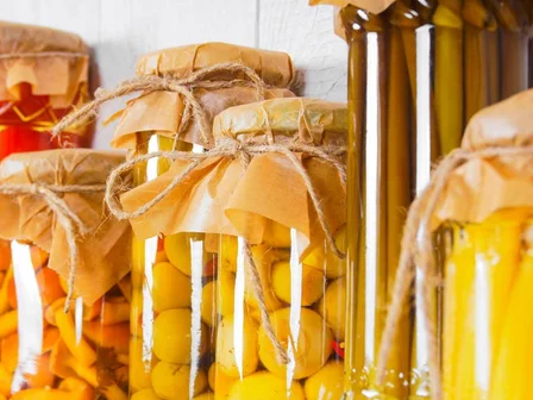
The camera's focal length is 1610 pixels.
the jar lid at pixel column 218, row 55-the brown paper jar cover at pixel column 257, row 181 closer to camera = the brown paper jar cover
the small glass jar at pixel column 180, row 254 camera distance = 64.9 centimeters
the knotted twine bow at pixel column 245, row 158 camera depth = 58.3 centimeters
camera depth of the spot at pixel column 145, row 335 = 66.0 centimeters
range delta the spot at pixel column 68, row 189 minus the spot at pixel column 508, row 42 = 18.3 centimeters
line length the knotted twine bow at pixel column 245, row 158 to the brown paper jar cover at pixel column 257, row 181 = 2.3 centimeters
depth reading for the spot at pixel column 158, row 63 = 66.8 centimeters
distance between the small glass jar at pixel column 180, row 254 and the jar lid at pixel column 218, row 55 = 8.4 centimeters
